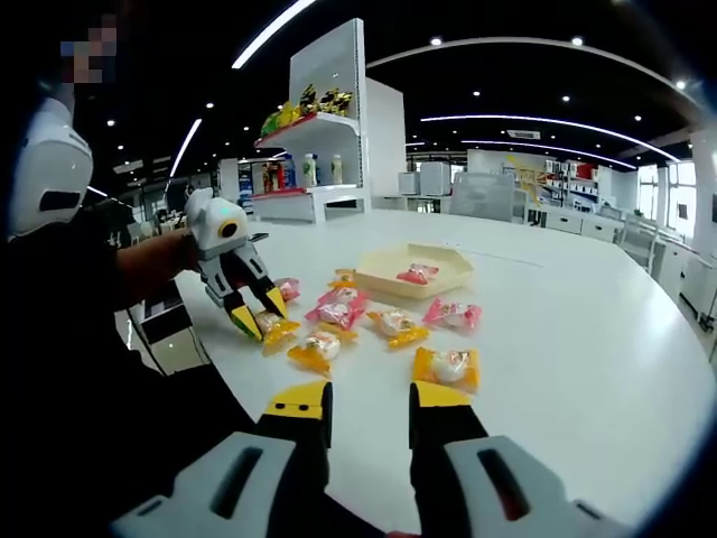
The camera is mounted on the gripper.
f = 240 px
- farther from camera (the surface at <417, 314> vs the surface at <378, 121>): surface at <378, 121>
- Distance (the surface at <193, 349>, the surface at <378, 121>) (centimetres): 332
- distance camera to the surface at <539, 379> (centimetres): 17
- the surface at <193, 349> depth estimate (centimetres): 119
